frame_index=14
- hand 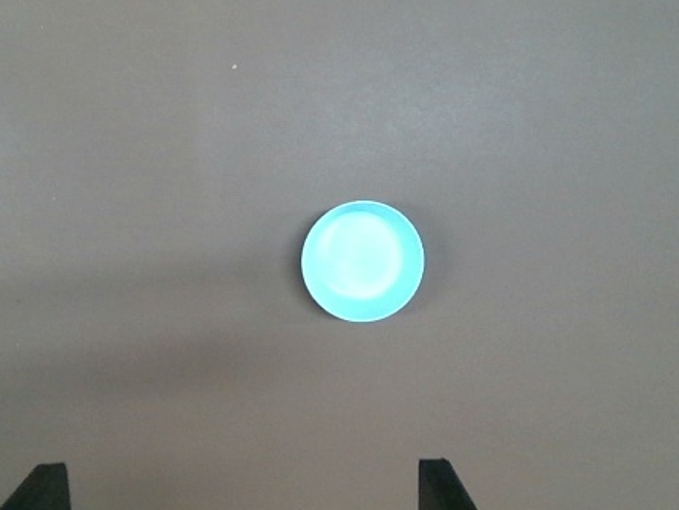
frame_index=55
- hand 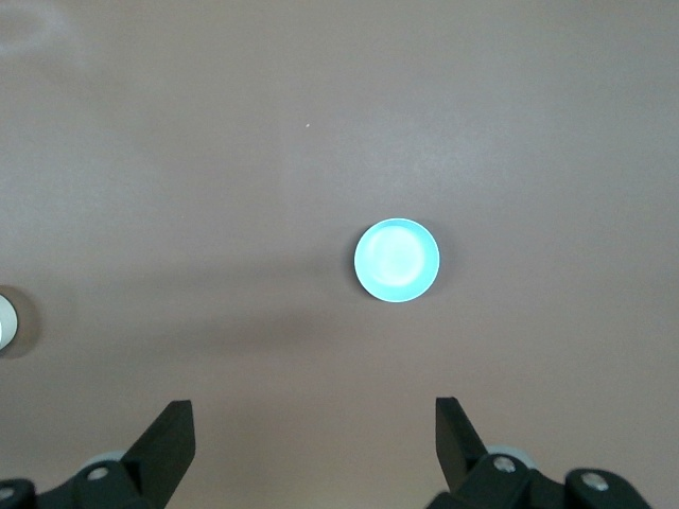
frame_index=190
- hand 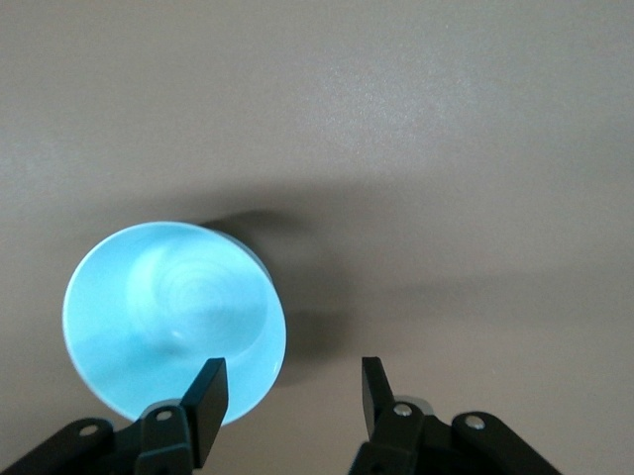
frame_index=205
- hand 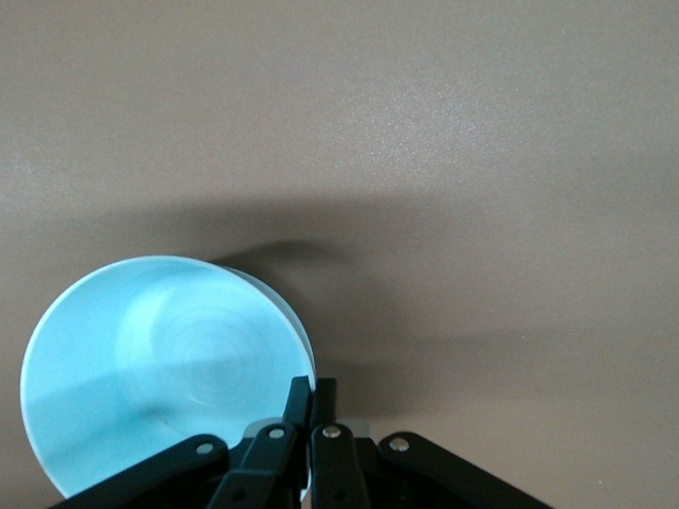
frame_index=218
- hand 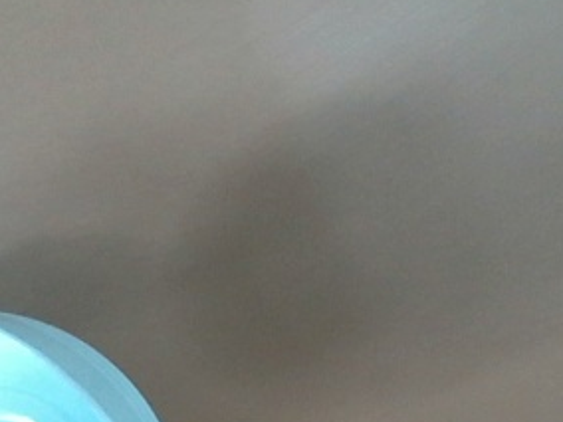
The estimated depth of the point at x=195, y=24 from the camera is 11 in.
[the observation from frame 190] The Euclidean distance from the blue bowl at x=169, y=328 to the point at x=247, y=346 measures 2 in.
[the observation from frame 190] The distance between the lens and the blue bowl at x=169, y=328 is 10 in.
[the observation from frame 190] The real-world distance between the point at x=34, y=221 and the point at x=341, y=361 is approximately 9 in.
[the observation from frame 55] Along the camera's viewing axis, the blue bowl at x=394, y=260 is 24 in out.
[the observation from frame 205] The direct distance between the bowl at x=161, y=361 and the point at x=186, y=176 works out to 4 in.
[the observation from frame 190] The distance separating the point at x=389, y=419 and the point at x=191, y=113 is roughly 8 in.
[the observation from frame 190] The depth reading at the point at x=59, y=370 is 10 in.
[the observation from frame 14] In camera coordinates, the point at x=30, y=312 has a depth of 24 in.
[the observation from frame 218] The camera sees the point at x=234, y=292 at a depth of 12 in.
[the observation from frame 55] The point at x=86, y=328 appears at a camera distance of 26 in.
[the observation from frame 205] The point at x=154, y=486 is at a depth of 4 in.
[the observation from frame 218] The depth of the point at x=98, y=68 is 11 in.
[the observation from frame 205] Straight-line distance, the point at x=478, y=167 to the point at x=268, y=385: 6 in.
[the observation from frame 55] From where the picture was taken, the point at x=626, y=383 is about 25 in away.
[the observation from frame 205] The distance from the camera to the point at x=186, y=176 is 7 in.
